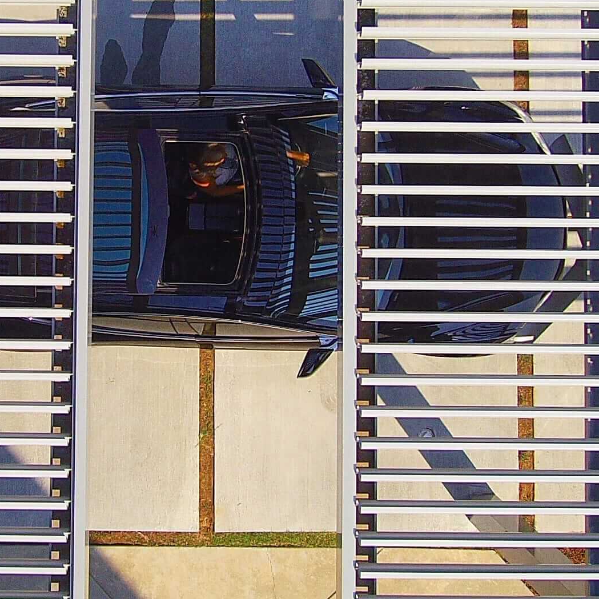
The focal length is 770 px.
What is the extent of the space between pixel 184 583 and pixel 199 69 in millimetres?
4271

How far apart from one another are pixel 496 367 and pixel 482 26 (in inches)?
136

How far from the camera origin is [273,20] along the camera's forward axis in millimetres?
6356

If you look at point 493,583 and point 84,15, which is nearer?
point 84,15

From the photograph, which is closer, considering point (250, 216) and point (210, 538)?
point (250, 216)

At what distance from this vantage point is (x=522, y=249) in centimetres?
568

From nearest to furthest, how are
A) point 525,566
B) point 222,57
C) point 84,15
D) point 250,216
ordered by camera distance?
point 84,15 → point 525,566 → point 250,216 → point 222,57

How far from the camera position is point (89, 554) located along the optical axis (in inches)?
256

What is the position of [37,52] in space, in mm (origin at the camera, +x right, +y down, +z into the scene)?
(-2210, -2085, 6106)

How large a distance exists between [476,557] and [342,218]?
3888 mm

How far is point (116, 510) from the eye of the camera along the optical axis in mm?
6345

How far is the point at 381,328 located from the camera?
577 cm

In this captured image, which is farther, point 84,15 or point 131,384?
point 131,384

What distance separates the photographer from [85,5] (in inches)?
152

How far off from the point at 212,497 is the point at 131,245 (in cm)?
236

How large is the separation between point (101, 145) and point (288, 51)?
6.66 feet

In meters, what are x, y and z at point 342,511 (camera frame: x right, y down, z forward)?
(0.21, 1.09, 4.18)

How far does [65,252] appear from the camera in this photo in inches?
151

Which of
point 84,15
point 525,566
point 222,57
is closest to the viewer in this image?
point 84,15

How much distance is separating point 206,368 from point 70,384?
2427 mm

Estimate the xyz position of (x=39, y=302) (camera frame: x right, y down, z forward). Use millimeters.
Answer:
(-1888, 24, 5393)

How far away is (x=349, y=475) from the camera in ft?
13.3

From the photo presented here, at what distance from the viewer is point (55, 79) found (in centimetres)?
474
